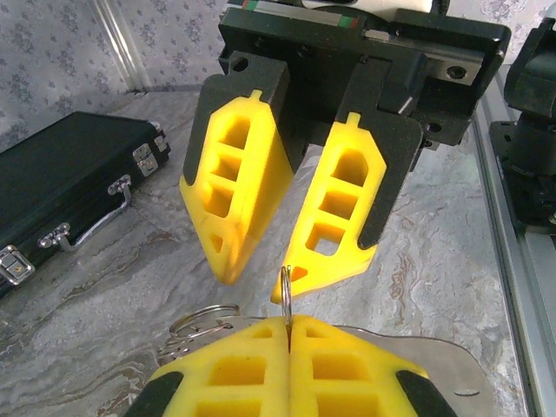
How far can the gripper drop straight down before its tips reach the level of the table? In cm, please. approx. 18.3 cm
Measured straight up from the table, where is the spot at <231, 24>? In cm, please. approx. 24.2 cm
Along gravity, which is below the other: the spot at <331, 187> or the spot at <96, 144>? the spot at <96, 144>
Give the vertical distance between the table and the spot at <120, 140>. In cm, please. approx. 6.8 cm
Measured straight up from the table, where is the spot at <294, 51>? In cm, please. approx. 23.3 cm
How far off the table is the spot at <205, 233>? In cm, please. approx. 19.0 cm
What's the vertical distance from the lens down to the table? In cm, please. approx. 27.1 cm
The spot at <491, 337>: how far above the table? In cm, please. approx. 0.0 cm
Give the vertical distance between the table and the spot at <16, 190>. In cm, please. approx. 6.8 cm
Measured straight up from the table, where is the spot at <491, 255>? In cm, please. approx. 0.0 cm
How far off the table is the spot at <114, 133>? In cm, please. approx. 6.8 cm
